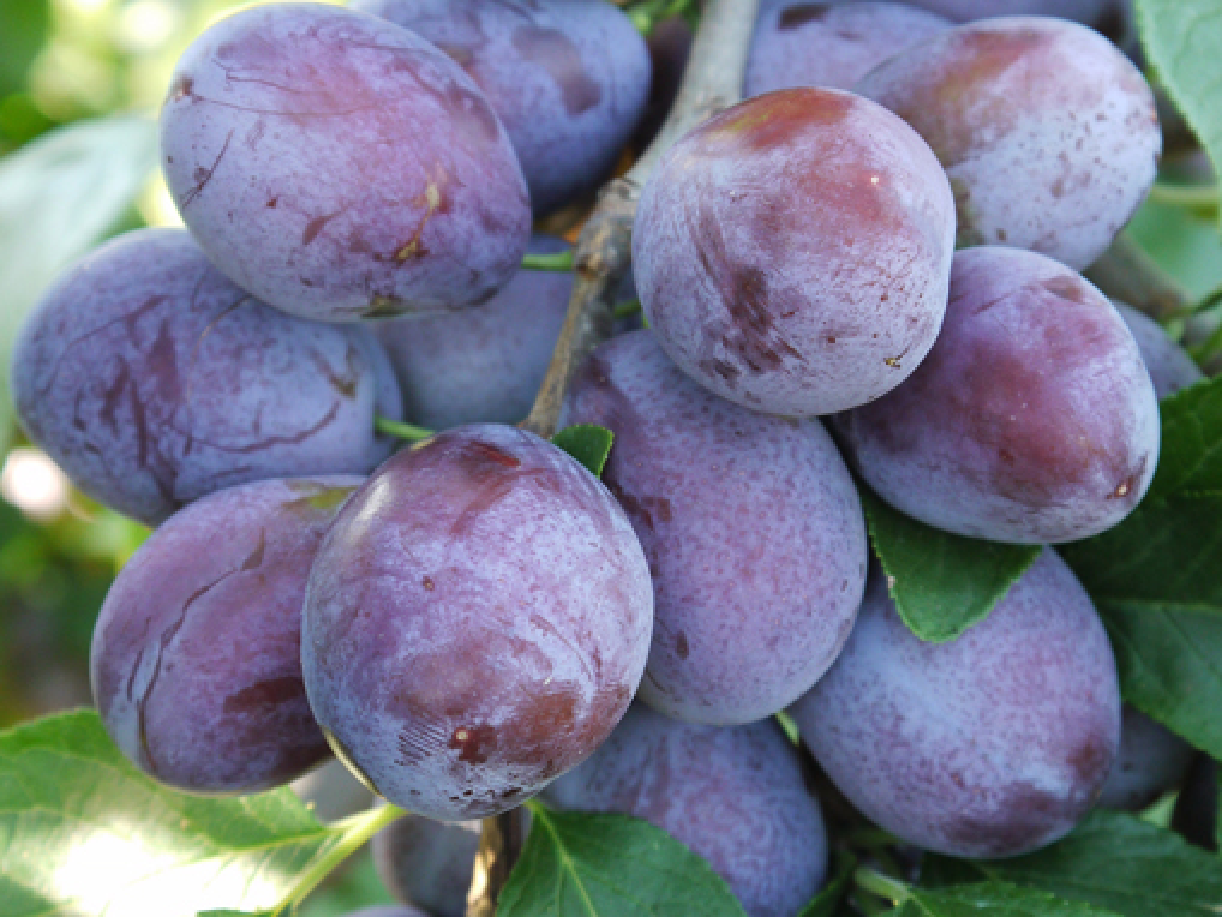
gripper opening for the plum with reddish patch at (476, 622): 38 mm
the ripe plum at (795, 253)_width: 37 mm
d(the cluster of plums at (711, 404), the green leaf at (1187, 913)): 97 mm
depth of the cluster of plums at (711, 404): 225 mm
